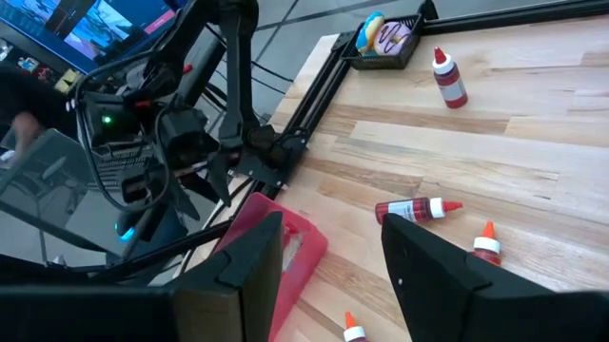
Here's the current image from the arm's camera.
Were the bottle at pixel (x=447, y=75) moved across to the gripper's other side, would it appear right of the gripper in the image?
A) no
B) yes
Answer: A
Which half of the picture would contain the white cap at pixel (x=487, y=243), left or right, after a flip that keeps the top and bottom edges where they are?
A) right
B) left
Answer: B
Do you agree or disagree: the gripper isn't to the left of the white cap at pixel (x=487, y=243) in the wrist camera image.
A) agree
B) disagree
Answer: B
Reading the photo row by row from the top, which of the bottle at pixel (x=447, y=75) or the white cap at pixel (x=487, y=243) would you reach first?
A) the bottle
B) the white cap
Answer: A
